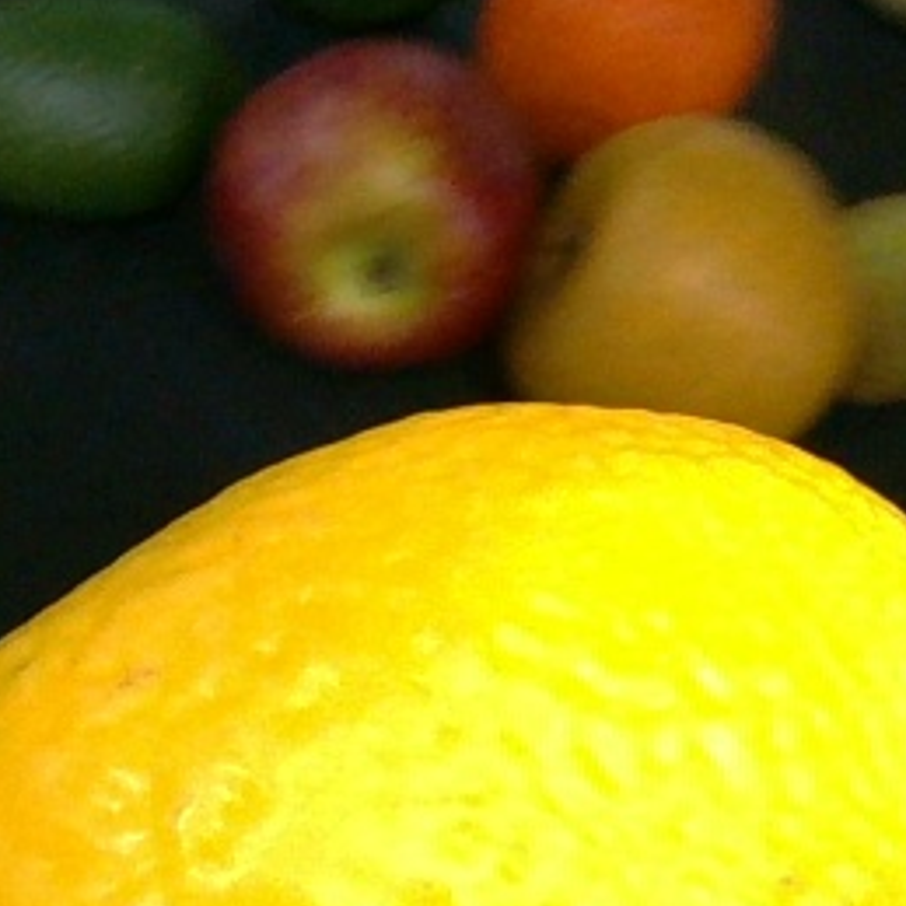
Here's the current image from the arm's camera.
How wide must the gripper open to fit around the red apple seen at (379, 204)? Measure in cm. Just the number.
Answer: 7.7
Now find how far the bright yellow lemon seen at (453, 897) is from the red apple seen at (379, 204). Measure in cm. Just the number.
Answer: 27.5
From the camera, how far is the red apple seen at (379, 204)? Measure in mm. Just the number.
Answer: 319
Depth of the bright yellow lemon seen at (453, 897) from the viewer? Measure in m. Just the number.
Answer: 0.062
